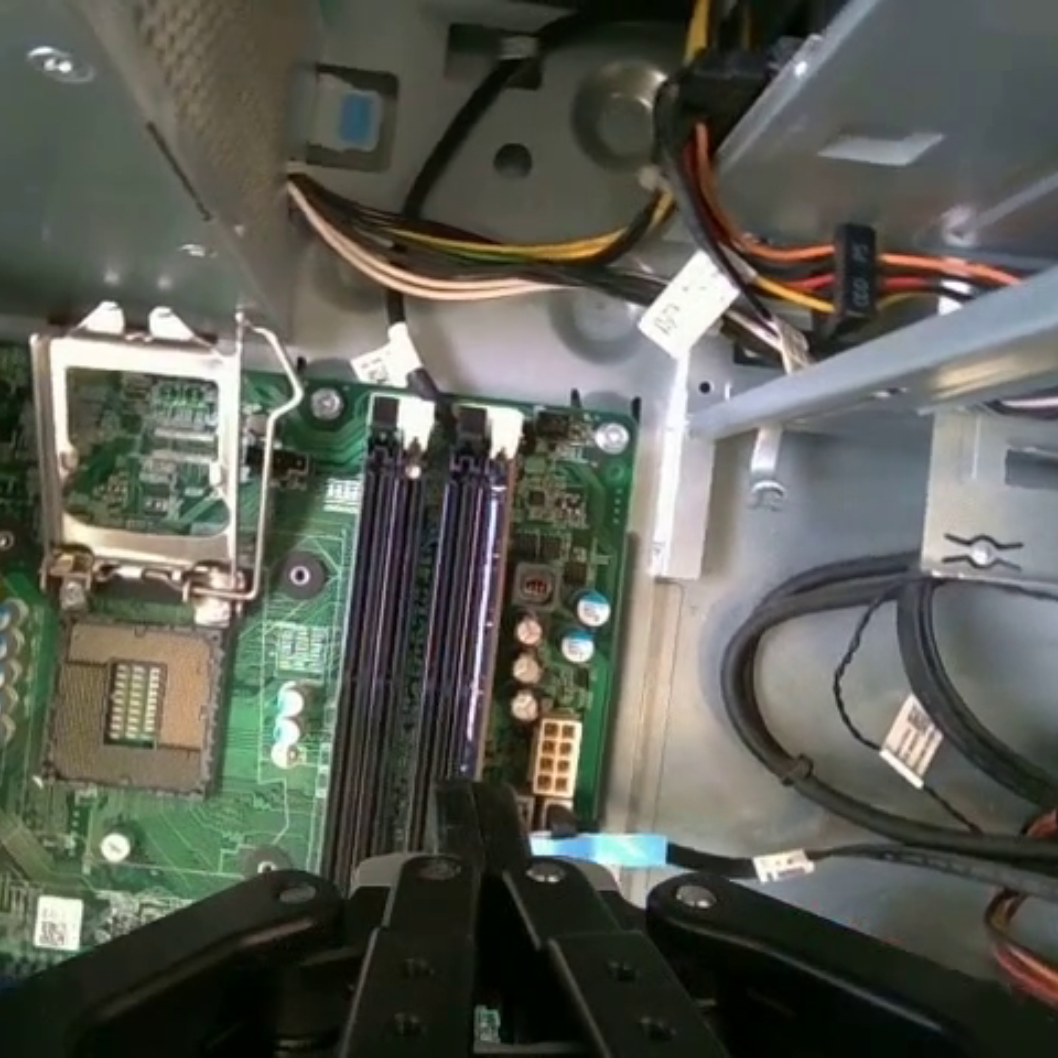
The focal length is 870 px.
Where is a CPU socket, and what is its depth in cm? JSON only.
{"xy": [137, 695], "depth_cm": 21.7}
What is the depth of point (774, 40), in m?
0.157
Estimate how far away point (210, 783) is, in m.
0.217
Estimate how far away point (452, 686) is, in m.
0.214
